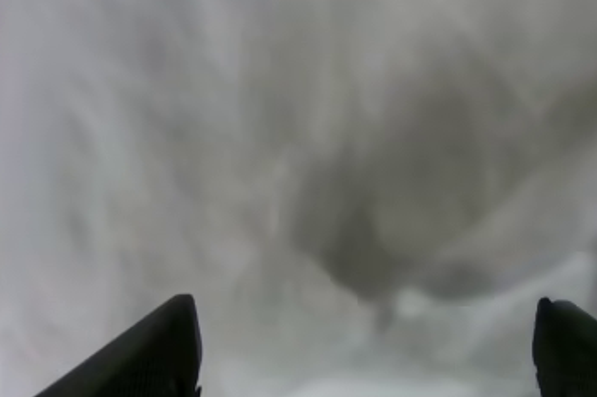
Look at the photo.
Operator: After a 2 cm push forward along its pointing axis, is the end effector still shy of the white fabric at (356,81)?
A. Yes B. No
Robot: A.
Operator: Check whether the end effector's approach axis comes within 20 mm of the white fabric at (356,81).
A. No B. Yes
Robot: A.
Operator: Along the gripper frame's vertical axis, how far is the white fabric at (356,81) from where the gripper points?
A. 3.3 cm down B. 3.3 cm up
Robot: B.
